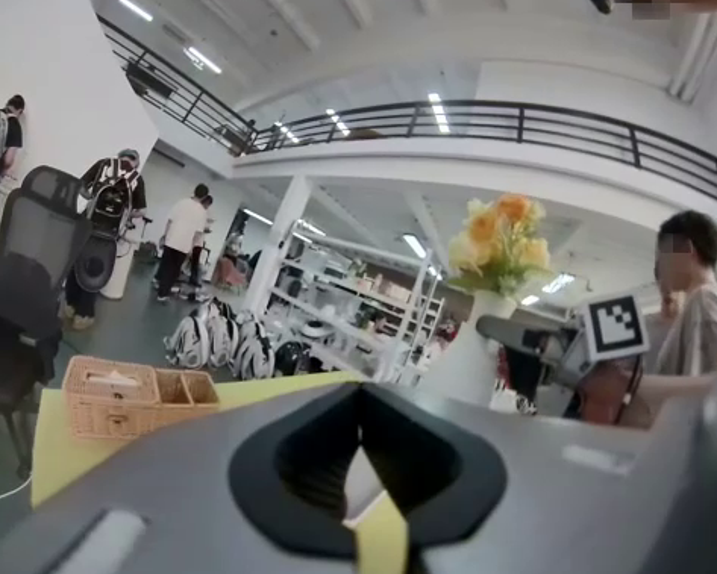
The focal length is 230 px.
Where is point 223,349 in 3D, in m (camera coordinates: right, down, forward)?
(-1.274, 0.604, 1.957)

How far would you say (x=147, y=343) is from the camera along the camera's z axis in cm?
167.2

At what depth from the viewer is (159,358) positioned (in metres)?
1.592

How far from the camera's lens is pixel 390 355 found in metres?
1.998

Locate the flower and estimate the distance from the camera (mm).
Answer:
(502, 243), 238 mm

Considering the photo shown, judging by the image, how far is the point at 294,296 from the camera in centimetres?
285.2

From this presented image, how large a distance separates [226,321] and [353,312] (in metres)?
1.414

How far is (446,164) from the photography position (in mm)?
2036

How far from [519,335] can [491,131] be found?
3.006m

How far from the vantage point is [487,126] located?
2.067 metres

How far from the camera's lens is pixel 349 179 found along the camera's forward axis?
2677 mm

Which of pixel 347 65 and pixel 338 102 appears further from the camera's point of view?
pixel 338 102

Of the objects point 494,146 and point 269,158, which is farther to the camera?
point 269,158

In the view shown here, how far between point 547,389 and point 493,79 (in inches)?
160.68

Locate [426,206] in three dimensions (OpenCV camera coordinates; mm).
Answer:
(1008, -1176, 3170)

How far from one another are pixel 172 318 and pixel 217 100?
13.557 ft

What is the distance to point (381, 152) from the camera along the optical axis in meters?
2.327

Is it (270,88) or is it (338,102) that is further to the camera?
(338,102)
